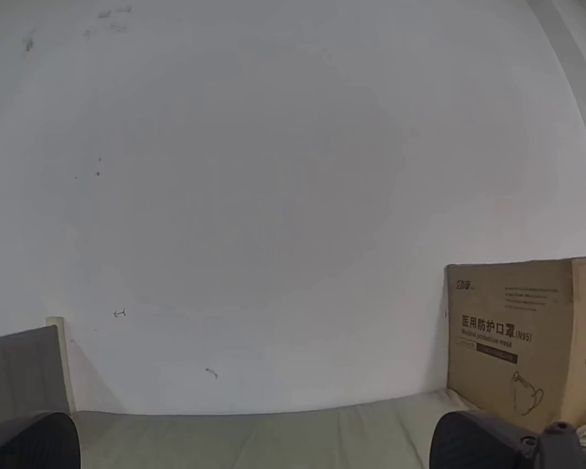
Input: Is the point at (155, 344) further back in the scene than the point at (499, 367)?
Output: yes
Input: From the viewpoint of this shot, is the point at (494, 245) under 90 cm away?
Output: no
Input: Between the point at (228, 40) and the point at (155, 344), how far is it (cm)?
Output: ~127.6 cm
